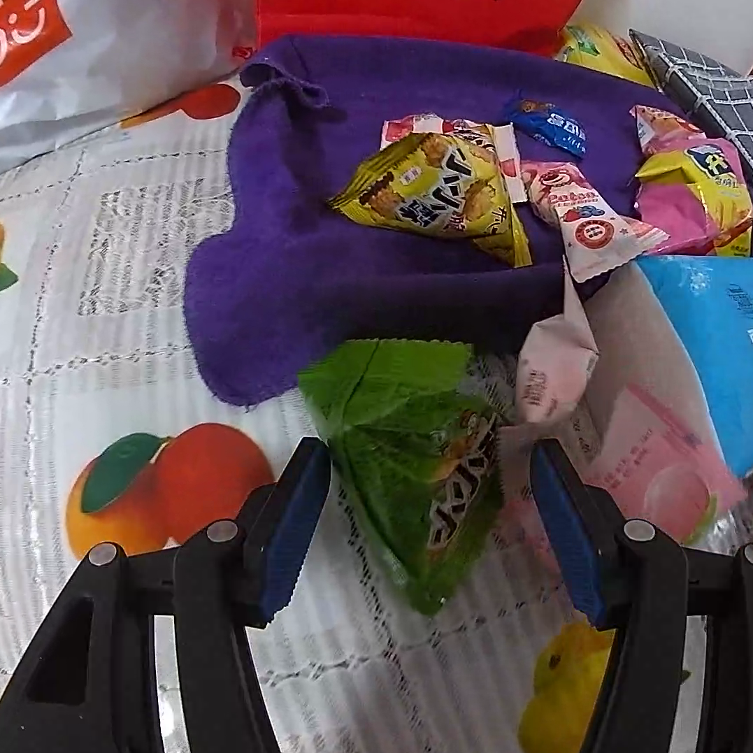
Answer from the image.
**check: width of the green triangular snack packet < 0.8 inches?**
no

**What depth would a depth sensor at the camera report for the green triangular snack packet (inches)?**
4.2

